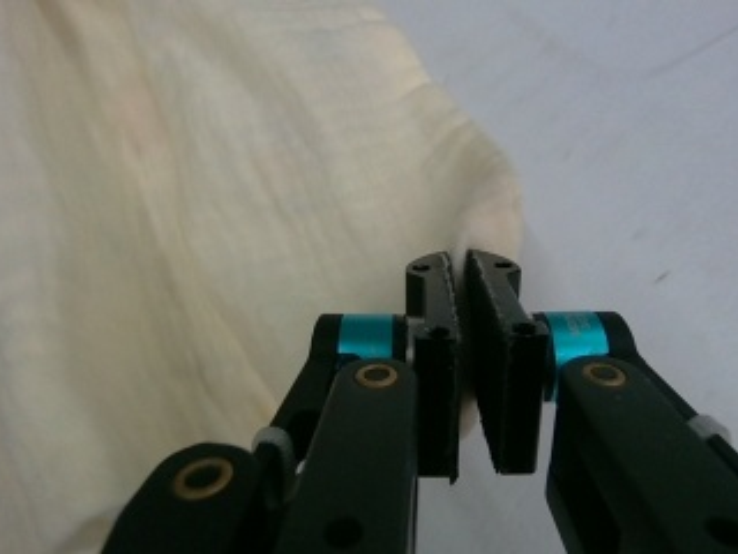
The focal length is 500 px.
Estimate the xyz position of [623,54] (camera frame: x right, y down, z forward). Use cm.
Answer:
(9.2, -8.1, 17.4)

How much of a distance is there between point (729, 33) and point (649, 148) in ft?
0.218

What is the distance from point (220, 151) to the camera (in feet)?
0.551

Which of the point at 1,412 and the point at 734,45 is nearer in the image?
the point at 1,412

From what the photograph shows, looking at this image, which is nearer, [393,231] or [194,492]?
[194,492]

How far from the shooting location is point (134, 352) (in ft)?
0.446

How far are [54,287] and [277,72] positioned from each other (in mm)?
97

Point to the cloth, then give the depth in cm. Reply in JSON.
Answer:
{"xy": [148, 231], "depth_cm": 16.1}

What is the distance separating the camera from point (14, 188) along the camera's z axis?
0.551ft

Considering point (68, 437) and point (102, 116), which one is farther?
point (102, 116)

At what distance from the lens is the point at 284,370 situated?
124 millimetres

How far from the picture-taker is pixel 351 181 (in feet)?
0.520

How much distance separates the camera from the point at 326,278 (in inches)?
5.54

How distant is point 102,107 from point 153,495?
17.0cm

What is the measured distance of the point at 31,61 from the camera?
0.622 feet

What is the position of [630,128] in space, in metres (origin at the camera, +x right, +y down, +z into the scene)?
(0.088, -0.050, 0.161)

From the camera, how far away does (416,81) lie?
17.4 cm

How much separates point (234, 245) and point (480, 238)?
0.071 m
